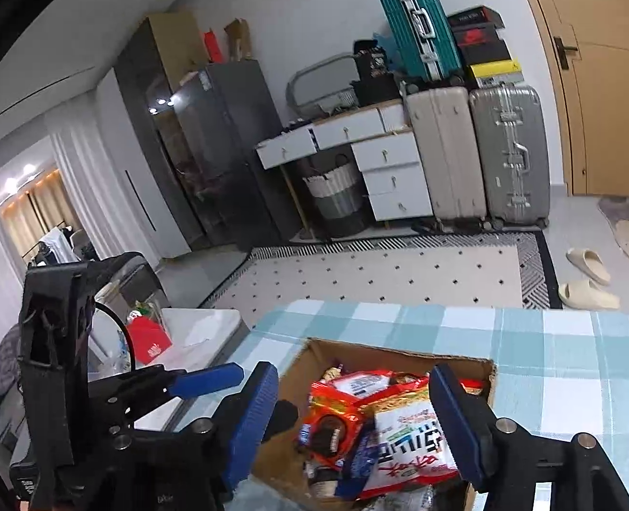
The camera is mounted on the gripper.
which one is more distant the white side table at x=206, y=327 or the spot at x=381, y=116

Looks like the spot at x=381, y=116.

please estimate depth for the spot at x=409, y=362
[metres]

0.26 m from the camera.

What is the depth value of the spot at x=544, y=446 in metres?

0.05 m or so.

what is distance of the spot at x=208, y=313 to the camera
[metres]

Roughly 0.94 m from the viewpoint.

